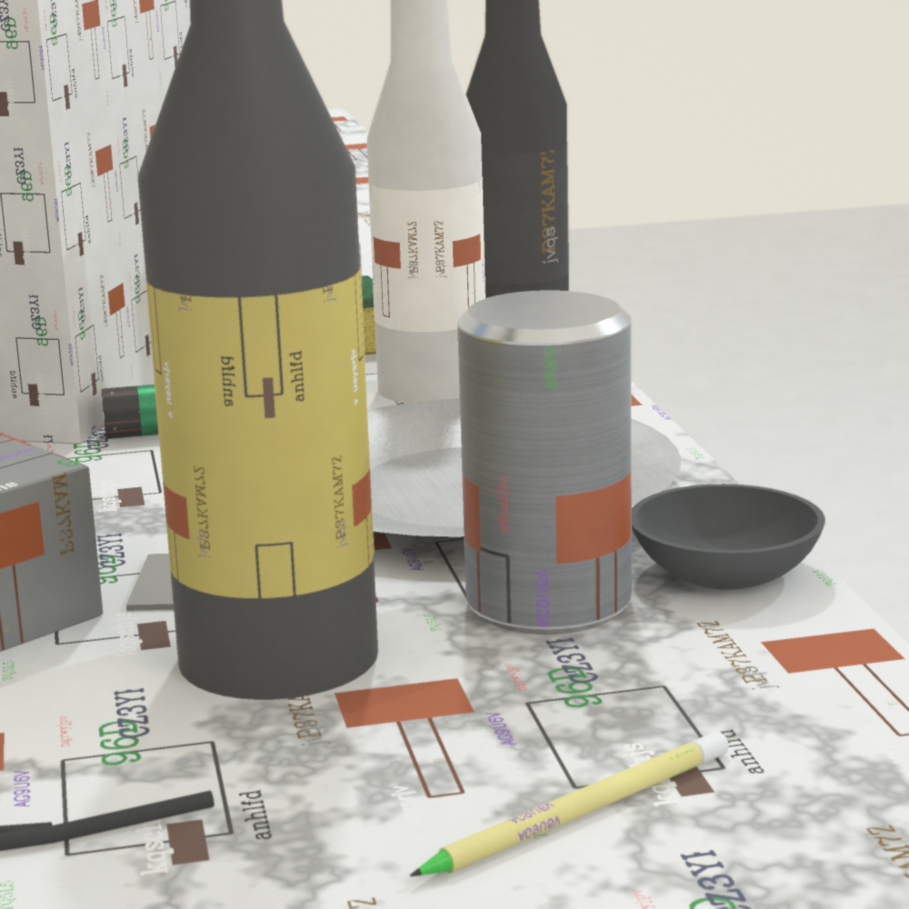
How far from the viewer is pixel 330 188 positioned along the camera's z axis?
0.663 meters

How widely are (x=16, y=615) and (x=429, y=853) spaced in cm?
23.1

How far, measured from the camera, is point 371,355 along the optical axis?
1133mm

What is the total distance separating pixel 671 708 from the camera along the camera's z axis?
2.269ft

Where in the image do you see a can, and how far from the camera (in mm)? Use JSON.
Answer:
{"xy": [546, 459], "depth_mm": 727}

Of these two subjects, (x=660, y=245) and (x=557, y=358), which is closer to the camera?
(x=557, y=358)

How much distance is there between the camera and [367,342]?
1131mm

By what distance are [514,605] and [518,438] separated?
0.068 metres

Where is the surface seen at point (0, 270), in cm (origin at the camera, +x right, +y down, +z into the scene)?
(-22.6, -9.2, 97.2)

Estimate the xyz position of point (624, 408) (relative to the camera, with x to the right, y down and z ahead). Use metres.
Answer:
(0.064, -0.017, 0.739)

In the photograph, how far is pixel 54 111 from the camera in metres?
0.946

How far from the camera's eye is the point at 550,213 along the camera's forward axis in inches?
43.78

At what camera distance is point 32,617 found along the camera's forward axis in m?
0.761

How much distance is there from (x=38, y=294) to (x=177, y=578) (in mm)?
306

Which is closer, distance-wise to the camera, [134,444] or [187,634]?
[187,634]

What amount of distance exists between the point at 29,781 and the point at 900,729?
29.6 centimetres

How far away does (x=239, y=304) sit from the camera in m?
0.660

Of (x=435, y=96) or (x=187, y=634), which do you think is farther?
(x=435, y=96)
